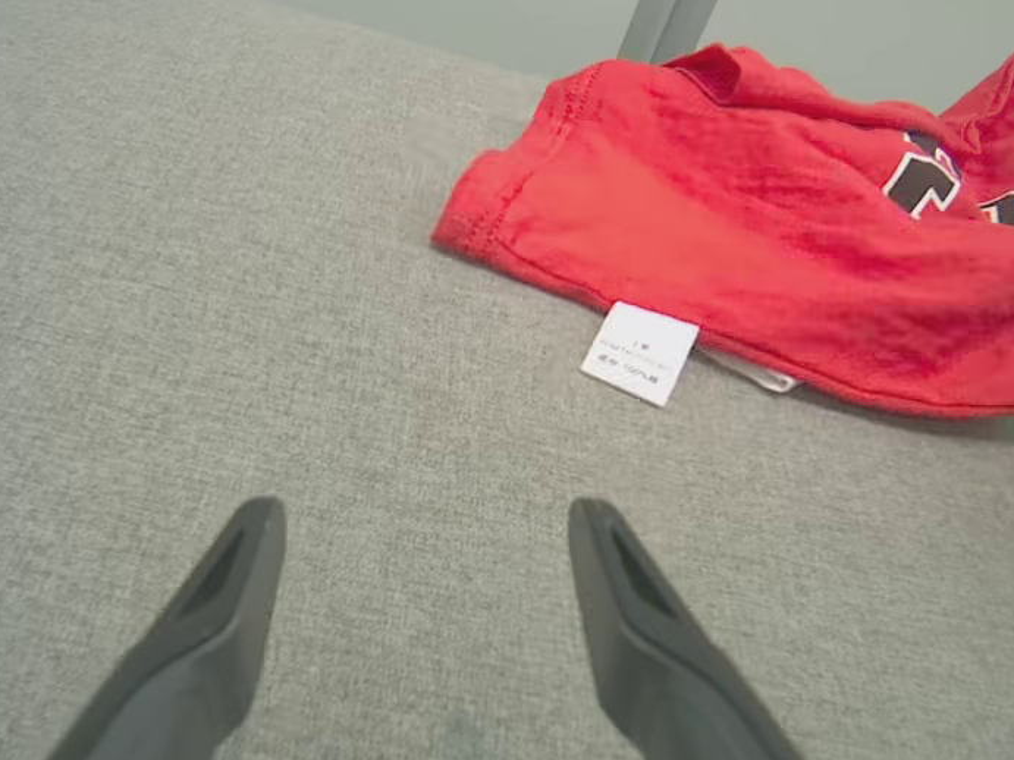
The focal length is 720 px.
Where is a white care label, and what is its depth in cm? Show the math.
Position in the image: (643, 341)
Endpoints: (599, 331), (682, 368)
Size in pixels = √((682 − 599)² + (368 − 331)²) = 91 px
Real size ≈ 2.6 cm
Distance from the camera = focal length × real size ÷ size in pixels = 720 × 2.6 ÷ 91 = 20.6 cm
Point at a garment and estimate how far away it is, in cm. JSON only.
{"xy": [740, 201], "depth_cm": 24.1}
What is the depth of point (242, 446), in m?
0.163
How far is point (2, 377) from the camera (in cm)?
16.1
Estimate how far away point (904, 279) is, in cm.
21.9
